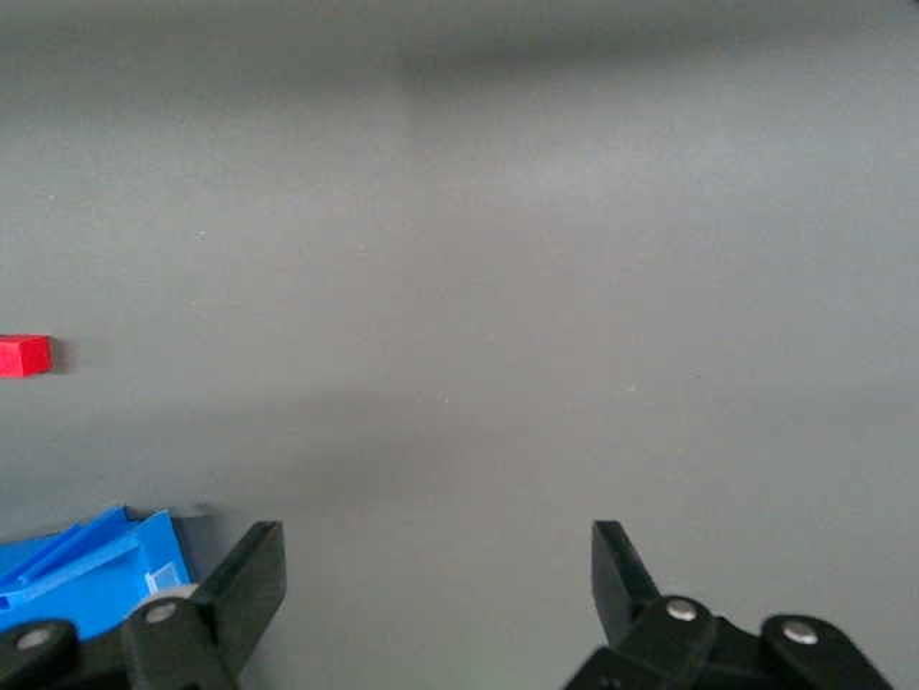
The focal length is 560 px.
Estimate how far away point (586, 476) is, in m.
0.589
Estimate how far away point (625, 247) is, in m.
0.542
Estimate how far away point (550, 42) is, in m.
0.506
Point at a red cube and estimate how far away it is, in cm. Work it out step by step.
Pixel: (23, 357)
Edges: (27, 334), (27, 377)
Size in the image = 377 - 334 = 43 px
True size ~ 4.3 cm
Depth = focal length * true size / size in the image = 560 * 4.3 / 43 = 56.0 cm
